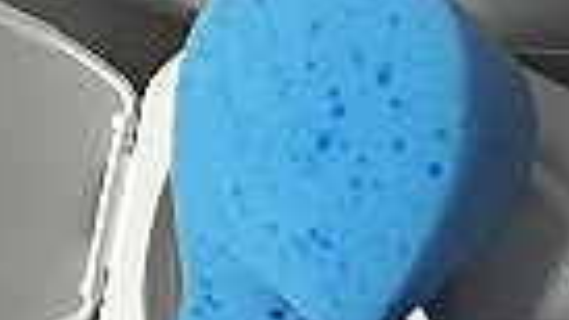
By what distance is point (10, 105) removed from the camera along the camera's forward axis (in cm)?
36.2

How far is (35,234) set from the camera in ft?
1.267

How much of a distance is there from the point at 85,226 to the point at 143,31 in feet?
1.205

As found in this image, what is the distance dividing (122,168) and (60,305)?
0.170 m

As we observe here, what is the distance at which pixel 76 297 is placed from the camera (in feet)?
1.349

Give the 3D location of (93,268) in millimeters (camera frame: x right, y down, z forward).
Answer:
(-211, 119, 399)

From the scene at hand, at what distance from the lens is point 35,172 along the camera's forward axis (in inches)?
14.97

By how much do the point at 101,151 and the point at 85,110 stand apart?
4.8cm

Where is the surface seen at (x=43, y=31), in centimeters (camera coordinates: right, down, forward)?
(-23.6, -12.6, 35.4)

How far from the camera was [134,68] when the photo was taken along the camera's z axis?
2.074ft

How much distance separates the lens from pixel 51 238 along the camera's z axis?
0.394m

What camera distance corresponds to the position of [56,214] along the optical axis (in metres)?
0.394

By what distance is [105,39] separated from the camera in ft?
1.957

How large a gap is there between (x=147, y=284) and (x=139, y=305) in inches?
0.81
